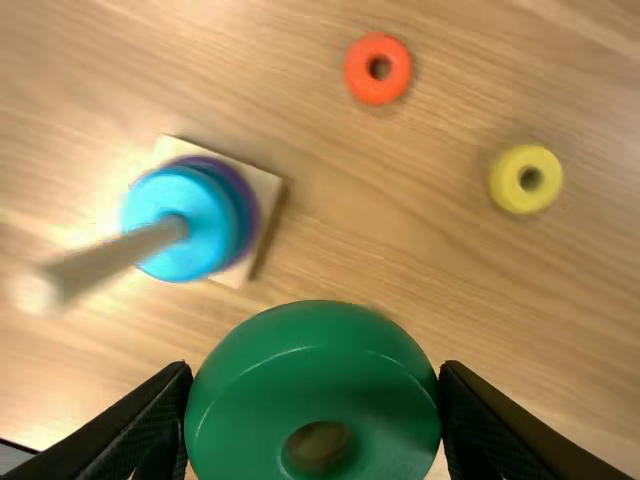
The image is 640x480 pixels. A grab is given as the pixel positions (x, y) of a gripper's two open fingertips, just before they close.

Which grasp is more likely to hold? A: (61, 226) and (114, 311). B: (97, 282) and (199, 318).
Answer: A

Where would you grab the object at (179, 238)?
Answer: [[80, 214], [132, 305]]

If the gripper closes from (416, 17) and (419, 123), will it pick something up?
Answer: No

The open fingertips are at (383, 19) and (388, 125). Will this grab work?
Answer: Yes

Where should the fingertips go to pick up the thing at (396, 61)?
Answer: [[336, 43], [410, 104]]

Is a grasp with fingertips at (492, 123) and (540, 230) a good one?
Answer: Yes

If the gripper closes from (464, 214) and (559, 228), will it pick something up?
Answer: No

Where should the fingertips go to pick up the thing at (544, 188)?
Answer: [[511, 226], [525, 131]]

